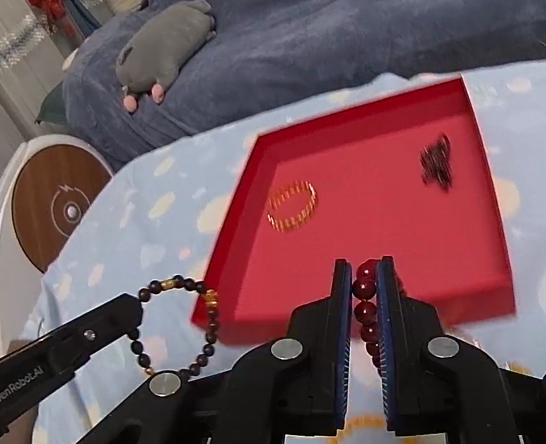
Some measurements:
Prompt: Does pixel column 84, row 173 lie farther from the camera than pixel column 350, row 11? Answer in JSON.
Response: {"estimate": true}

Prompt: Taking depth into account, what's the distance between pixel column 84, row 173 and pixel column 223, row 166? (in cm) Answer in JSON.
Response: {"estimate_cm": 91.6}

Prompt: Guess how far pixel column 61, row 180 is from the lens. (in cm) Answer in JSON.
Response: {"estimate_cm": 117.0}

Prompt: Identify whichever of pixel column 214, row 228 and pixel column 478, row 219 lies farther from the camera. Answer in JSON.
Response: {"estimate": "pixel column 214, row 228"}

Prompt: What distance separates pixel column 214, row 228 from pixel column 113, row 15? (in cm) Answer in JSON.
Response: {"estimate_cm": 178.6}

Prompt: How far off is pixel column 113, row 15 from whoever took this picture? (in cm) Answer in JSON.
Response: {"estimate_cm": 170.7}

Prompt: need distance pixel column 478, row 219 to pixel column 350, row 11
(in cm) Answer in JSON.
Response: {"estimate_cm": 80.7}

